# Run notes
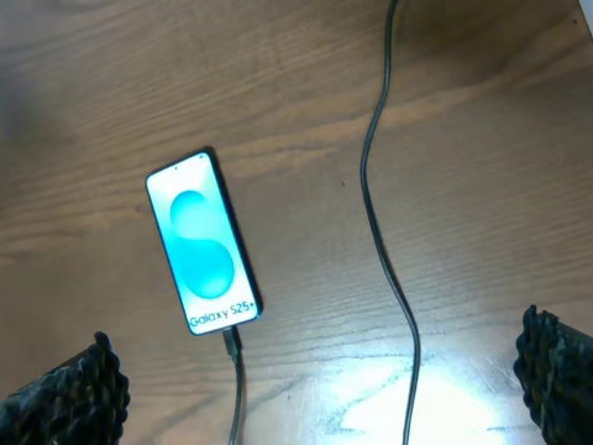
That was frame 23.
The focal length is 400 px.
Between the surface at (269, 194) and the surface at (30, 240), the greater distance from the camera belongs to the surface at (30, 240).
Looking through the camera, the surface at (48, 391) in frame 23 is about 2.9 inches away.
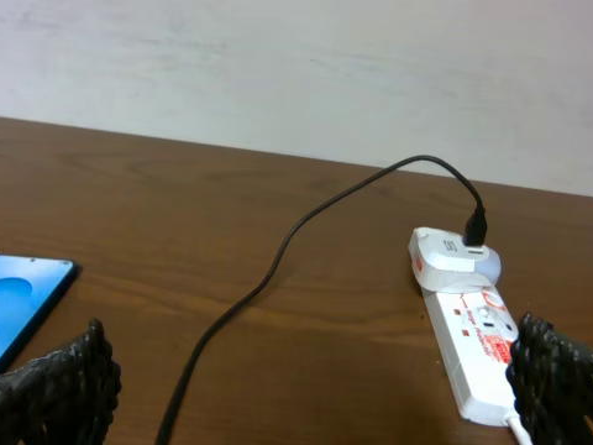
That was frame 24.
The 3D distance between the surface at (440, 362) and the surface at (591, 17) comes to 19.1 inches.
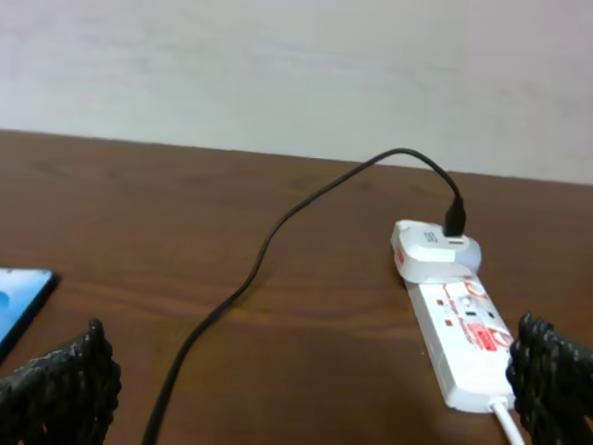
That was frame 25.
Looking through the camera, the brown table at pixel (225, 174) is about 21.6 inches away.
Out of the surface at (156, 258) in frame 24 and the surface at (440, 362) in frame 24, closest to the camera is the surface at (440, 362) in frame 24.
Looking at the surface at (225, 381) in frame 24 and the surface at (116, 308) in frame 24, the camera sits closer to the surface at (225, 381) in frame 24.
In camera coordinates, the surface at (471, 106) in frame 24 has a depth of 22.2 inches.
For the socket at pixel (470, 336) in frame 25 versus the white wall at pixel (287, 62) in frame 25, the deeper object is the white wall.
